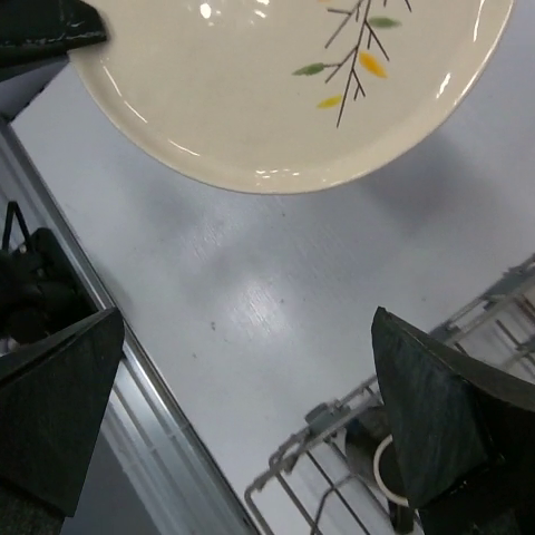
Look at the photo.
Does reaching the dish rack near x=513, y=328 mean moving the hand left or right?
Right
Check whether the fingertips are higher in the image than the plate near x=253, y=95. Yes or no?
No
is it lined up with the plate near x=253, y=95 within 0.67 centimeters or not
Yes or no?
No
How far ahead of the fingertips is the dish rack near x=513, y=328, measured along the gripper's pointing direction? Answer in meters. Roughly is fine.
Roughly 0.13 meters
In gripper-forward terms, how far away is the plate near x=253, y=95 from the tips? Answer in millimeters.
Roughly 118 millimeters
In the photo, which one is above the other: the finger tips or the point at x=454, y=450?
The finger tips
